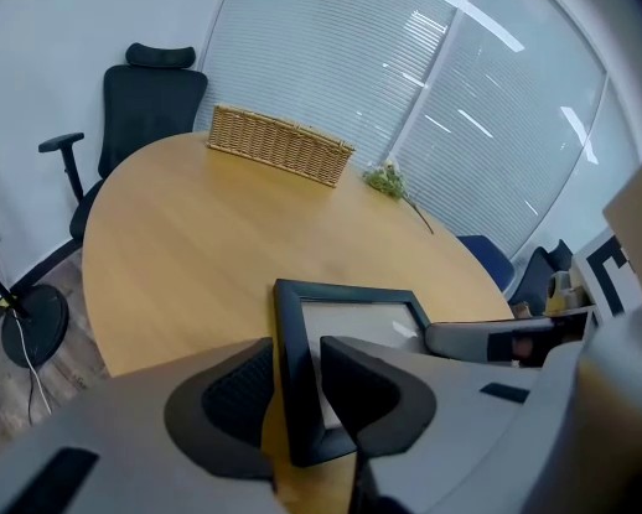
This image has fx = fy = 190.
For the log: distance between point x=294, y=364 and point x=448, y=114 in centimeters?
roughly 105.7 cm
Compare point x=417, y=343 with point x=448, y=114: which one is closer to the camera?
point x=417, y=343
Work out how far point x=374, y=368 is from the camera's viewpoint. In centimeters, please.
roughly 6.7 cm
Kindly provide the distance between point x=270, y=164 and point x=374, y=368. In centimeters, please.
roughly 38.9 cm
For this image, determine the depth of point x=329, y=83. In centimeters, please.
roughly 62.9 cm
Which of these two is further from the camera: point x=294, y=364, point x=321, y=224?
point x=321, y=224
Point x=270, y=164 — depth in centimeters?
roughly 35.1 cm
